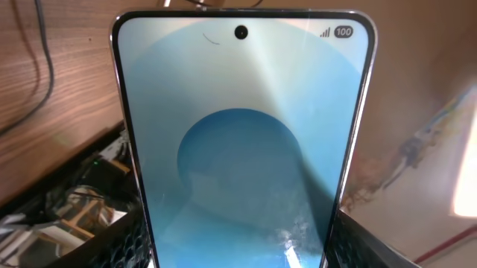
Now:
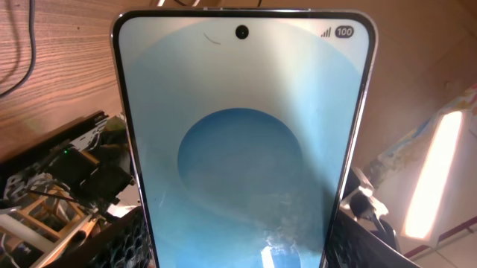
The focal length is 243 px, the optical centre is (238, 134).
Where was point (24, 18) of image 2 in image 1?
[37, 37]
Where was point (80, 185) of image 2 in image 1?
[113, 194]
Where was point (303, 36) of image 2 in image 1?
moved
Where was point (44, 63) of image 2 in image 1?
[63, 79]
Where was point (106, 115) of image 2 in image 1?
hidden
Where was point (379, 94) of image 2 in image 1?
[409, 65]
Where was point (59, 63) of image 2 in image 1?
[78, 77]
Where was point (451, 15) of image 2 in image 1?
out of view
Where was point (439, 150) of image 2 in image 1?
out of view
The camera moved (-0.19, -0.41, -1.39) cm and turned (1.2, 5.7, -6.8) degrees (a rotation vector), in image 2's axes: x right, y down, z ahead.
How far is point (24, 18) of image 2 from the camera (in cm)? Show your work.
Same point in image 1: (37, 37)
Lens distortion: small
Corrected for the turn = (37, 37) rotated by (-1.2, -5.7, 6.8) degrees = (9, 8)
Disparity in x = 9 - 24 = -15 px
Pixels from centre = 9 - 238 = -229 px
Depth = (focal length * move right - pixels from centre * move ahead) / disparity = (243 * (-0.19) - (-229) * (-1.39)) / (-15) = (-46.17 - 318.31) / (-15) = -364.48 / (-15) = 24.3 cm
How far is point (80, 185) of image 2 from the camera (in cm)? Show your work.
Same point in image 1: (113, 194)
Lens distortion: small
Corrected for the turn = (113, 194) rotated by (-1.2, -5.7, 6.8) degrees = (73, 185)
Disparity in x = 73 - 80 = -7 px, too small to triangulate
Depth ~ 44.3 cm
